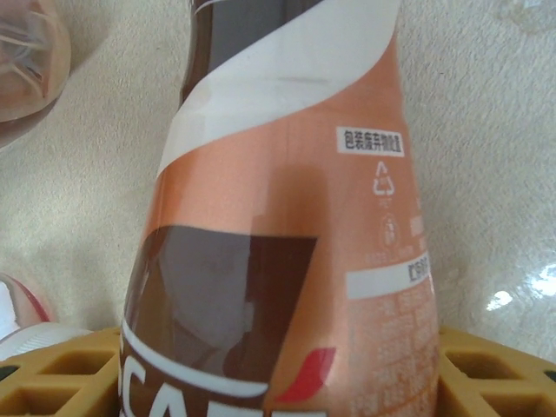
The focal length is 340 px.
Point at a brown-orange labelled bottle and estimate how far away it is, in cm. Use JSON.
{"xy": [287, 217], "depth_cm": 5.1}
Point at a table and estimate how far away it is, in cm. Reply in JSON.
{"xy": [77, 175], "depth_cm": 10.8}
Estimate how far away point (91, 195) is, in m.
0.109
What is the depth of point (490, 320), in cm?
8.4
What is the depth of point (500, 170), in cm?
7.6
